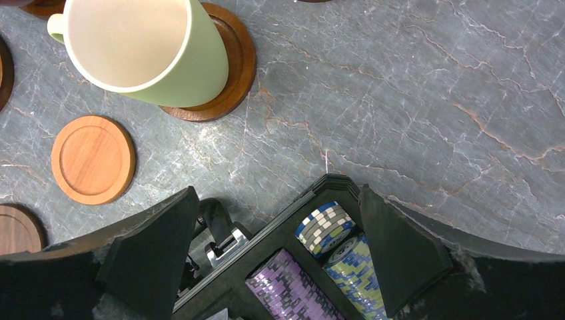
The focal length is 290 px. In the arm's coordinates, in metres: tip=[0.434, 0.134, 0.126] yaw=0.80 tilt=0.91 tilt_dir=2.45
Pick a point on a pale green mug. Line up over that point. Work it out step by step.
Pale green mug: at (146, 49)
Spot straight below the gripper: (292, 181)
Gap right in the picture ≈ -0.110 m
Gap up in the picture ≈ 0.104 m
Picture right, in the arm's axes = (cos(yaw), sin(yaw)) = (cos(0.80), sin(0.80)) = (0.697, 0.717)
Picture up, in the arm's axes = (-sin(yaw), cos(yaw)) = (-0.717, 0.697)
Move = gap right × picture right + gap up × picture up = -0.110 × (0.697, 0.717) + 0.104 × (-0.717, 0.697) = (-0.151, -0.006) m
New position = tip + move = (0.434, 0.134) + (-0.151, -0.006) = (0.283, 0.128) m
Length of the move = √((-0.151)² + (-0.006)²) = 0.151 m
Already lined up (within 0.02 m)? 0.151 ≥ 0.02, so no
